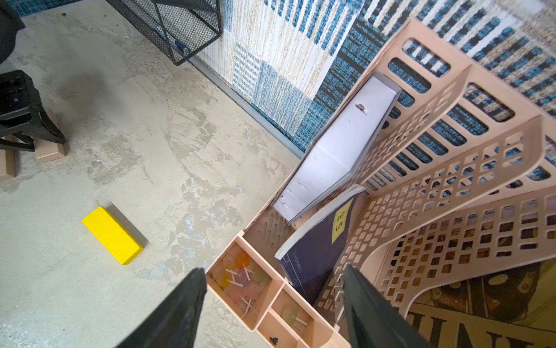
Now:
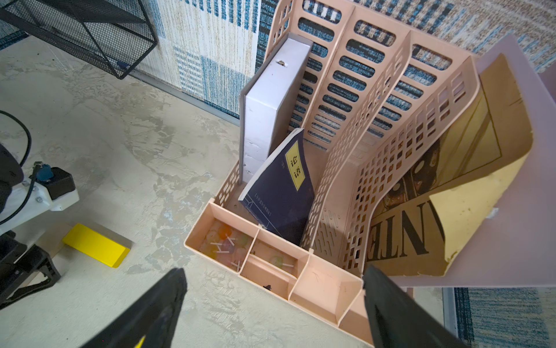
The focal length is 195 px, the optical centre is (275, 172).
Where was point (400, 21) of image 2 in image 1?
[527, 99]
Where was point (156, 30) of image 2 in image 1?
[224, 22]
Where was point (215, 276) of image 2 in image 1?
[222, 306]
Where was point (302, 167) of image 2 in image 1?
[345, 221]
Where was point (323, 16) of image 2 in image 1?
[423, 63]
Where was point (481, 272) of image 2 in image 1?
out of view
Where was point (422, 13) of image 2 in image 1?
out of view
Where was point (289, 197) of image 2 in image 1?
[323, 250]
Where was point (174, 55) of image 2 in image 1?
[234, 51]
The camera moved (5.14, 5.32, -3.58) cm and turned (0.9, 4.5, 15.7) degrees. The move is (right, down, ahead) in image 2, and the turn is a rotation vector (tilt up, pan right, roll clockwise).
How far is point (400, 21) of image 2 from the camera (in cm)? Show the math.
In image 1: (527, 99)
Lens distortion: small, but non-square pixels can throw off triangulation
Estimated depth ≈ 26.0 cm
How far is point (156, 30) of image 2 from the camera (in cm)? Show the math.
In image 1: (224, 22)
Lens distortion: small, but non-square pixels can throw off triangulation
Estimated depth ≈ 42.5 cm
